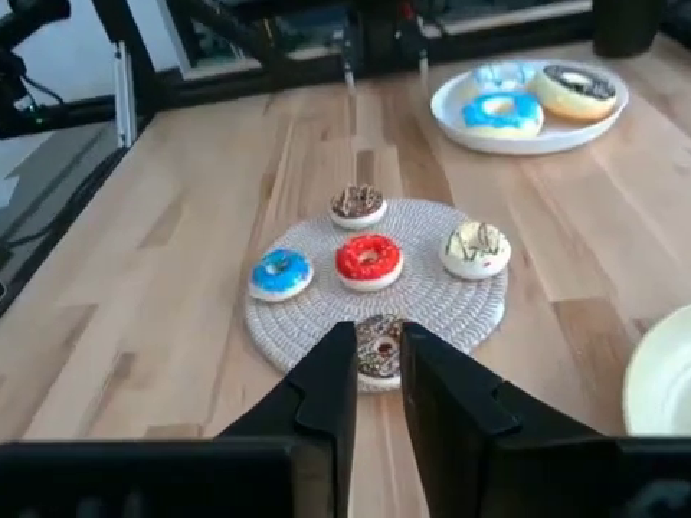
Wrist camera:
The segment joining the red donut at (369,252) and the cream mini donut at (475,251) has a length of 3in.
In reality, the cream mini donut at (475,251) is 2in wide.
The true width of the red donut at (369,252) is 2in.
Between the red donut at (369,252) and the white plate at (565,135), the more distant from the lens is the white plate.
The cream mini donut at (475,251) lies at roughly 13in from the camera.
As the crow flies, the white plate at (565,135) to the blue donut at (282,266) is 11in.
